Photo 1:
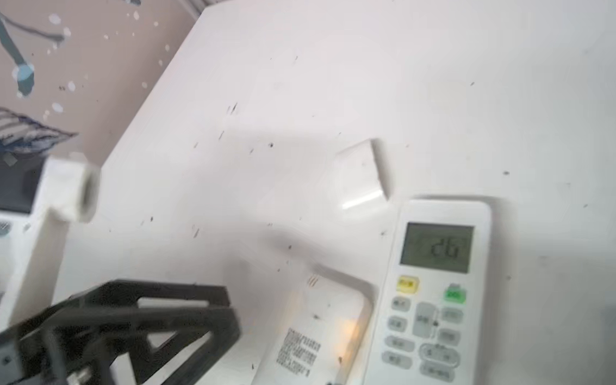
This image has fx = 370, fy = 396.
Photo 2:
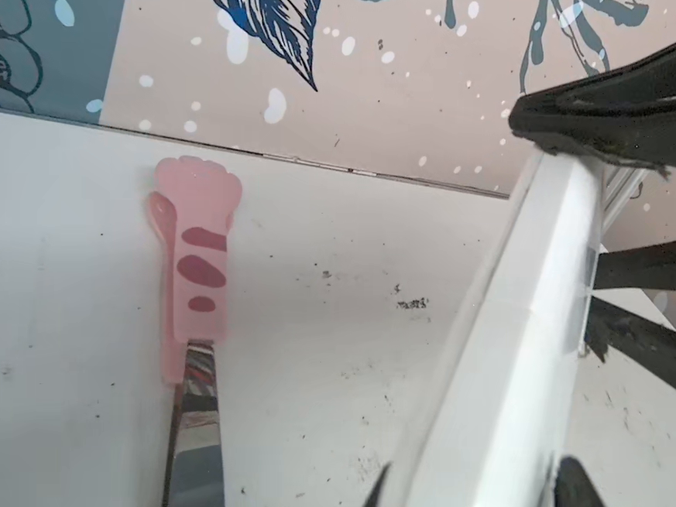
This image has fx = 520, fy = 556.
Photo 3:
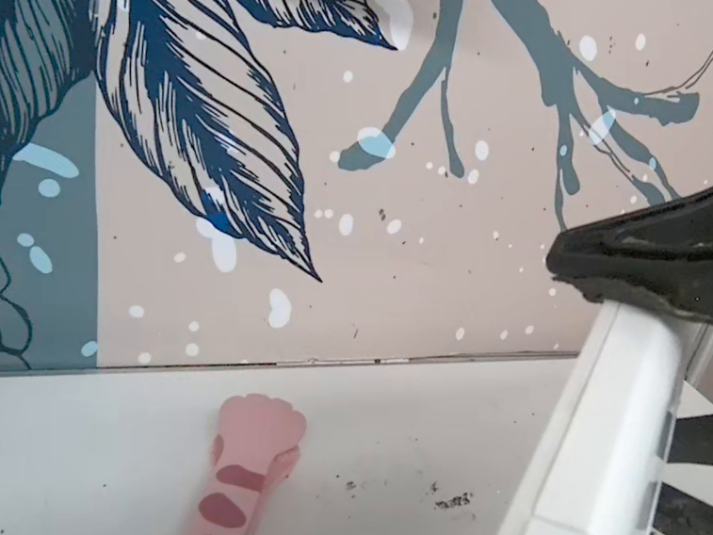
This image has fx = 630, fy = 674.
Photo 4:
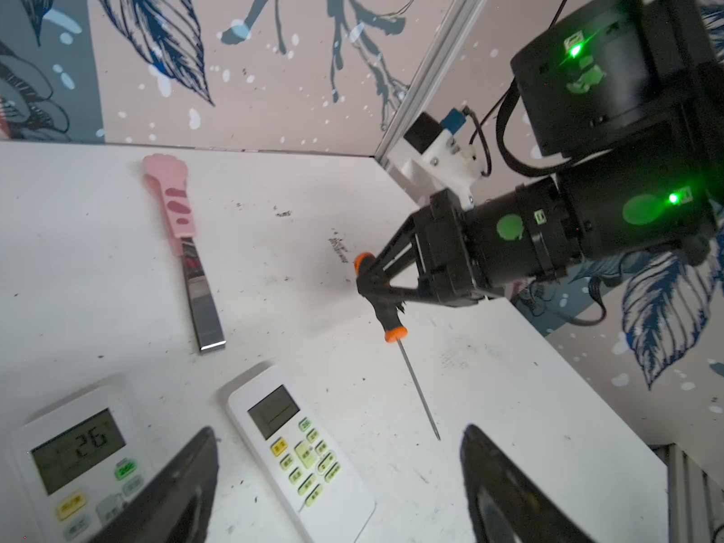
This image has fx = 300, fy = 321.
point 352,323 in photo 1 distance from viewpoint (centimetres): 22.0
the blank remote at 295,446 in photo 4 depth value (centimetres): 23.1
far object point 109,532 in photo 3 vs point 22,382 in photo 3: point 22,382 in photo 3
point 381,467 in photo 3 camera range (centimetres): 38.9
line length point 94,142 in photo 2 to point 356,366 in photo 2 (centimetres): 20.8
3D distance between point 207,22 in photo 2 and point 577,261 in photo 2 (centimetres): 36.2
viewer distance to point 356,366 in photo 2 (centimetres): 31.1
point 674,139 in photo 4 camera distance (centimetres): 16.2
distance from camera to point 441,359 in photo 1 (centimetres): 18.7
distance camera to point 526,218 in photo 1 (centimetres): 21.7
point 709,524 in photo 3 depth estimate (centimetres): 13.3
